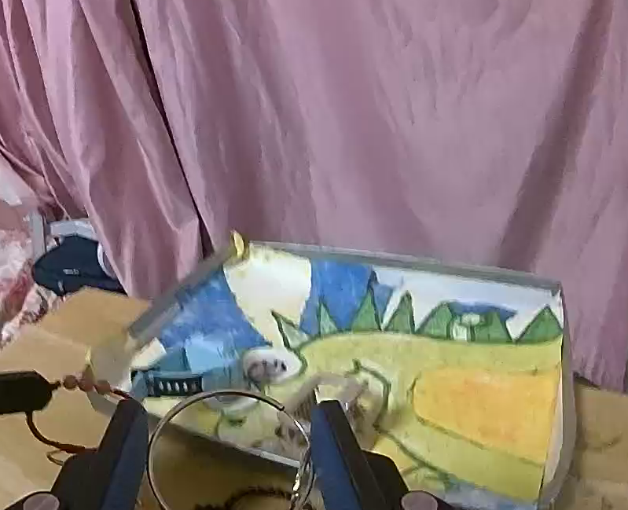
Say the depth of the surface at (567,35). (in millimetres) 620 millimetres from the camera.
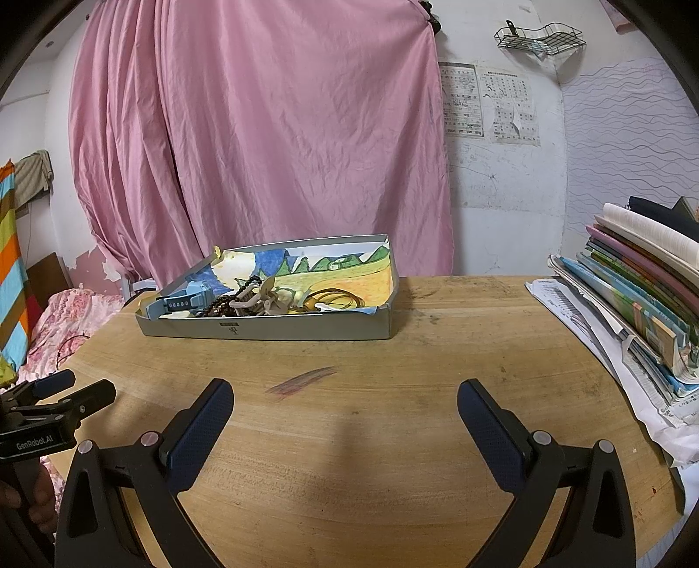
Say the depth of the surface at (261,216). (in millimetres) 917 millimetres from the camera.
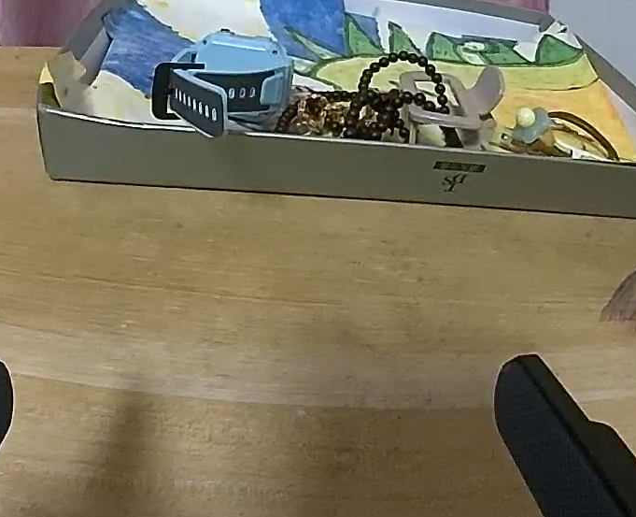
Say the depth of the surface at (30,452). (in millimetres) 146 millimetres from the camera.
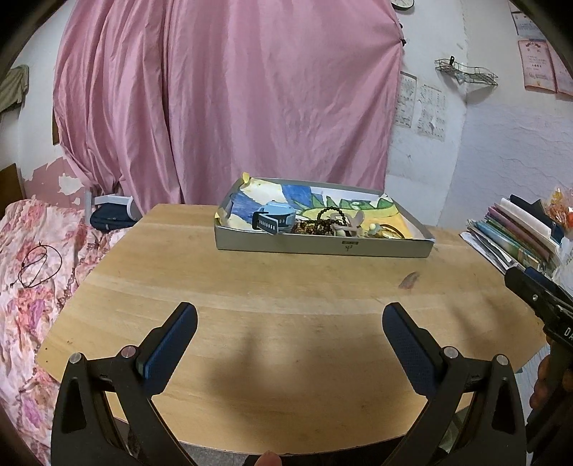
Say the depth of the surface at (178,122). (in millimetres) 683 millimetres from the camera.
